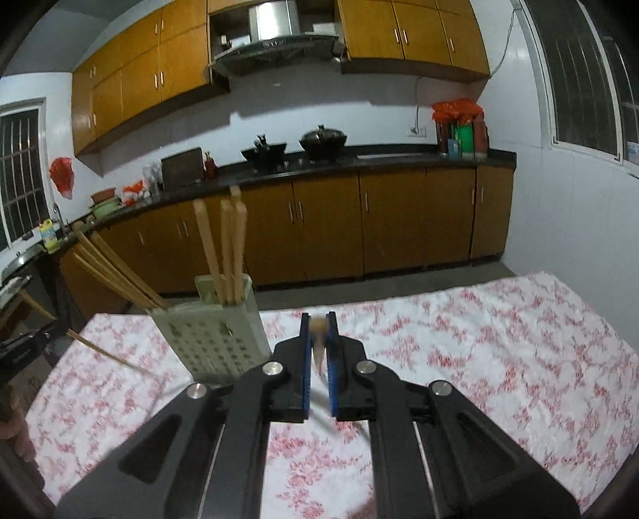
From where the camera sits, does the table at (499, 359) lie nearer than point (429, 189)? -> Yep.
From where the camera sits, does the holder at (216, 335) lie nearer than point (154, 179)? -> Yep.
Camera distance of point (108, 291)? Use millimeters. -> ~1374mm.
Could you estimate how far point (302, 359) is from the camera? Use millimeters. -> ~85mm.
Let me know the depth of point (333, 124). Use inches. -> ~66.0in.
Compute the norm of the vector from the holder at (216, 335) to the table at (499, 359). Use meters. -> ~0.391m.
